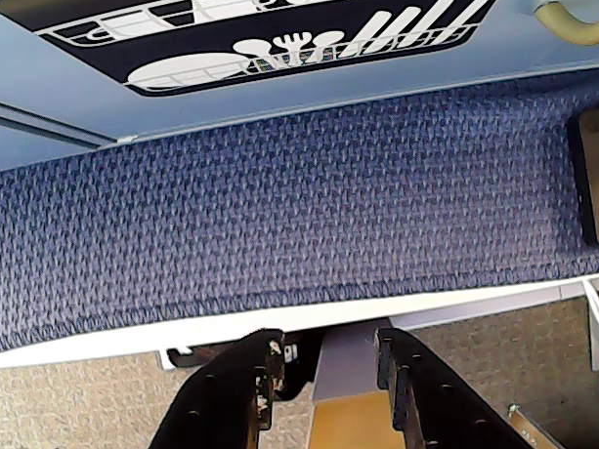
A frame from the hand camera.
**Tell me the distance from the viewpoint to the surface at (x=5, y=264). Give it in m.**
The depth is 0.299 metres.

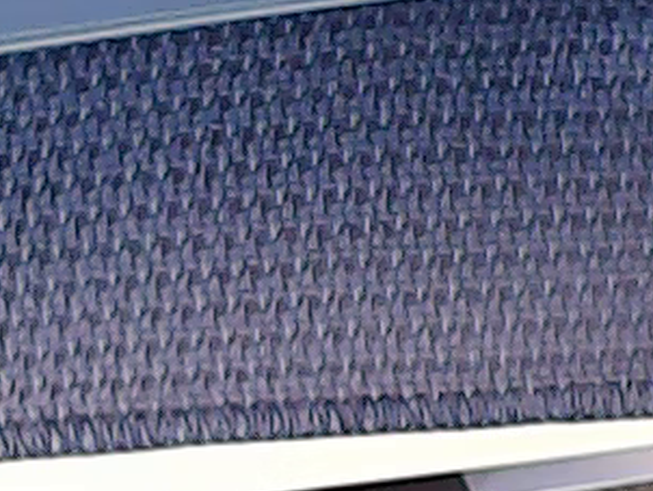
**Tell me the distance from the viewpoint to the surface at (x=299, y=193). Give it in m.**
The depth is 0.293 metres.

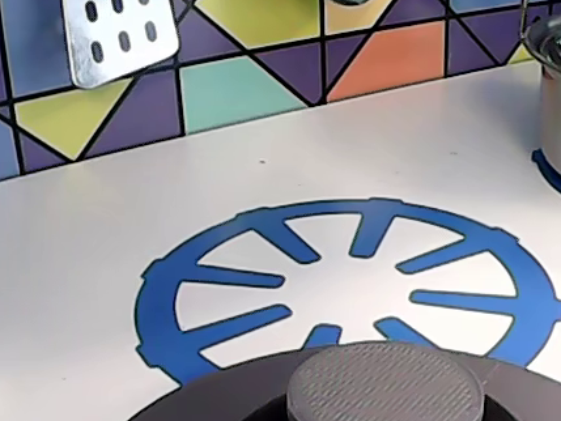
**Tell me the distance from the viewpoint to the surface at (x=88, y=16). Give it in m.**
The depth is 0.243 metres.

